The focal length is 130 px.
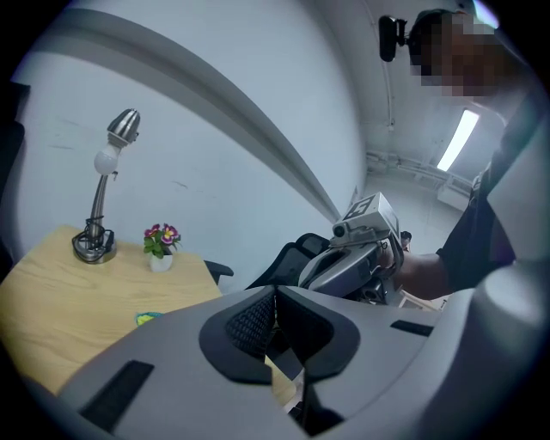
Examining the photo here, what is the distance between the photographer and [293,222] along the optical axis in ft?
4.465

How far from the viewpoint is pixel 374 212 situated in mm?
141

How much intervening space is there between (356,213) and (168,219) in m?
0.761

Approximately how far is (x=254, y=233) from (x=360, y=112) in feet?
7.965

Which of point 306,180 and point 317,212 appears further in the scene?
point 317,212

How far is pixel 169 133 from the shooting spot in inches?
16.80

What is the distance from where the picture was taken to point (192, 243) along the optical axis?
27.09 inches

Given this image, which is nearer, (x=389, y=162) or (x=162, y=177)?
(x=162, y=177)

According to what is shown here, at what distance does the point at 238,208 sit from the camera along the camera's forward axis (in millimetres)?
838

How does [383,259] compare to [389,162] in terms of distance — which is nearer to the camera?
[383,259]

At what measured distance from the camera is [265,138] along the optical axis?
0.782 meters

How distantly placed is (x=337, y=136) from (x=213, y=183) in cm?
131.6

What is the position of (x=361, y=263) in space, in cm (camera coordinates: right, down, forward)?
(9.2, 4.5, 11.8)

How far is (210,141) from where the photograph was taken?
1.869ft

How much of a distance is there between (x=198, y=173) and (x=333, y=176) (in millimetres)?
1360

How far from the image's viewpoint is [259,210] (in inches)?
38.39

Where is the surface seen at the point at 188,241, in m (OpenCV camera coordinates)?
(-0.488, 0.116, 0.665)

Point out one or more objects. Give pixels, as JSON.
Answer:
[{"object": "pouch", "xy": [147, 318]}]
